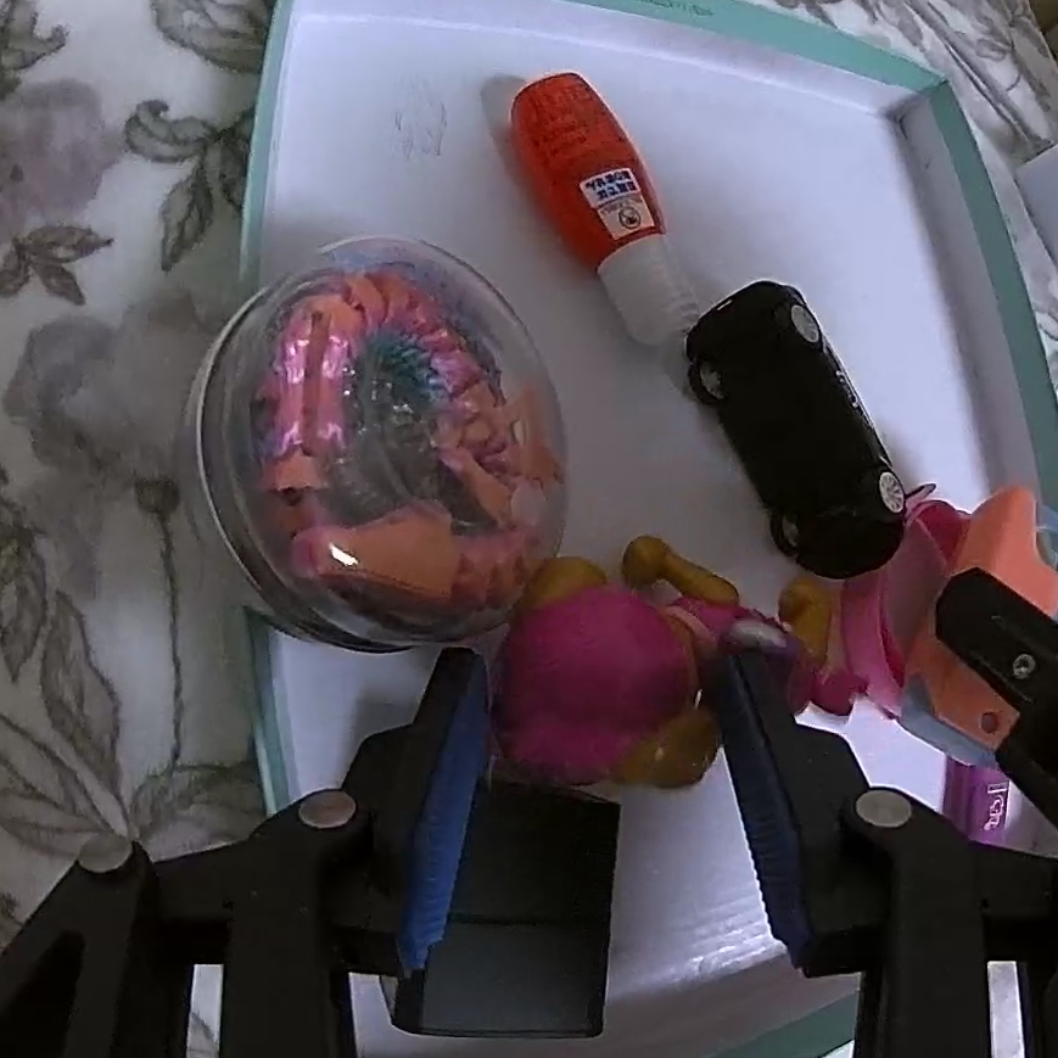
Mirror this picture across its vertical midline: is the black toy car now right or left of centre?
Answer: Left.
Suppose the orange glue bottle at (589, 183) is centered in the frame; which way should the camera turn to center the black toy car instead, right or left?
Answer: Right.
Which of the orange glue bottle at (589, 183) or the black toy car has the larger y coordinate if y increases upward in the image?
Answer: The orange glue bottle.
